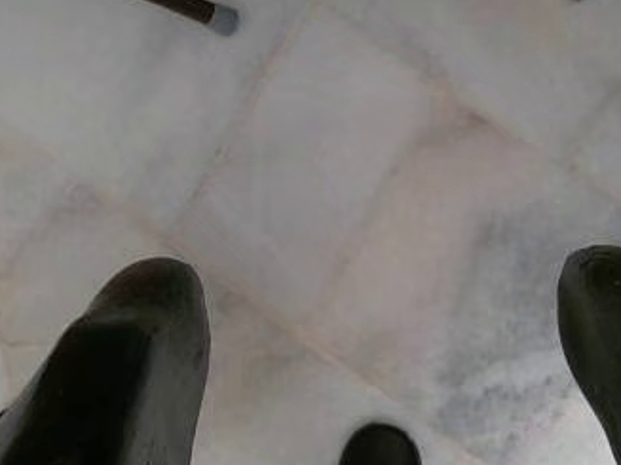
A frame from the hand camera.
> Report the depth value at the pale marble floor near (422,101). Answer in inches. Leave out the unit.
27.0
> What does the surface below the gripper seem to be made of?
Marble or similar stone tiles
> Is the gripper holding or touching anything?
No, the gripper doesn't seem to be holding or touching anything.
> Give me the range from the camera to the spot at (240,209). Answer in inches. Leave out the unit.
27.0
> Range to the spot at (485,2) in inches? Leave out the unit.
27.3
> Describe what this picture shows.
Dark, rounded gripper fingers reach in from the lower part of the view over a pale, veined tiled surface, with part of a dark stick-like object with a grey-blue tip at the top edge.
